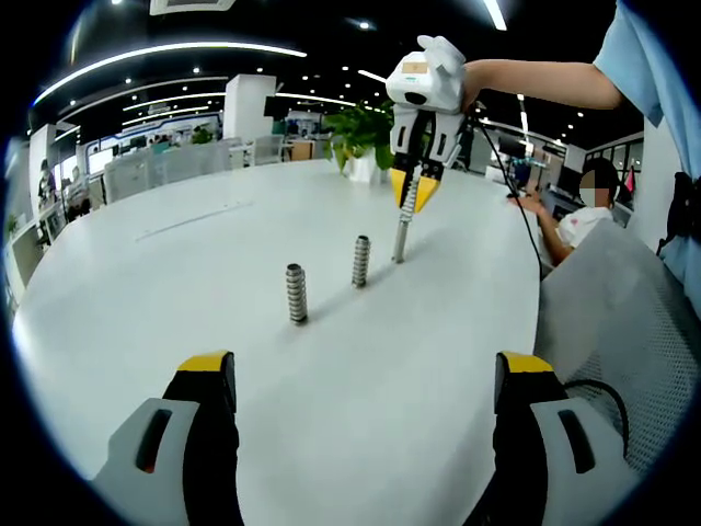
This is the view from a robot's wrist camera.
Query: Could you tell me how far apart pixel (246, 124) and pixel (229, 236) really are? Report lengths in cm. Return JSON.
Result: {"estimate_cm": 506.1}
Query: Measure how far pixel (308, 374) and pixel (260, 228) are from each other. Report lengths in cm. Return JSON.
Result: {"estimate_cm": 28.6}
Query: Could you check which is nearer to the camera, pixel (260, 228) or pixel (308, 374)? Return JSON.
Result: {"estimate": "pixel (308, 374)"}
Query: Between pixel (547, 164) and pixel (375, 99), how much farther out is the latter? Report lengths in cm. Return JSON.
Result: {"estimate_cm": 185.3}
